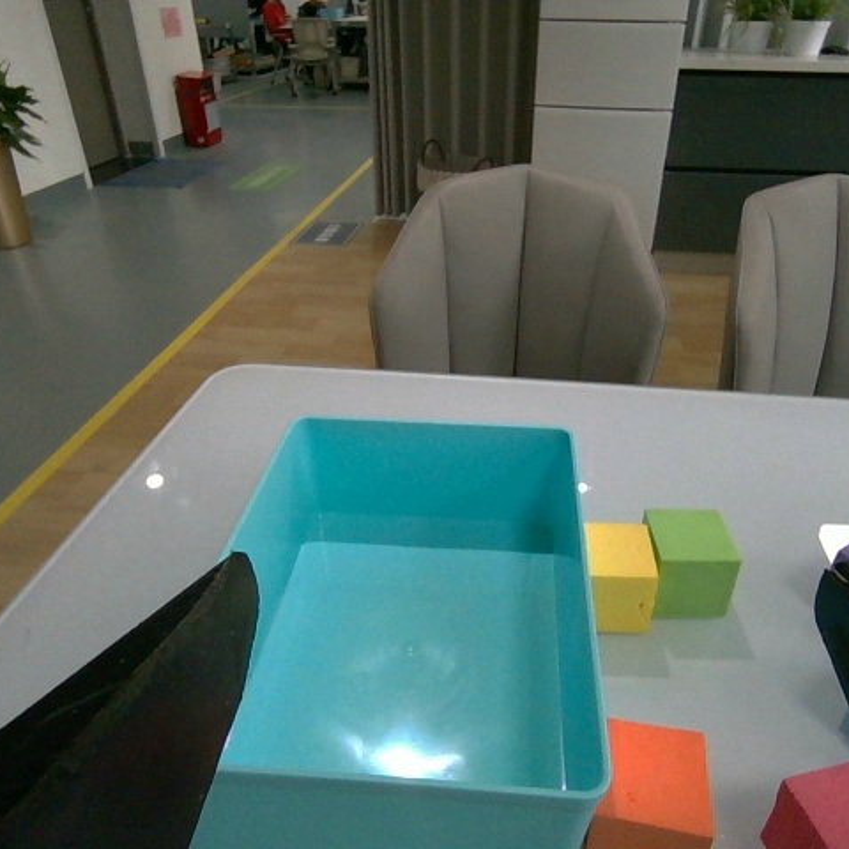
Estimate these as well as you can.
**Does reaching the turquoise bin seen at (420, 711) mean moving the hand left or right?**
left

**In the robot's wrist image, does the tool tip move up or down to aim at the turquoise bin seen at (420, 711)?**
down

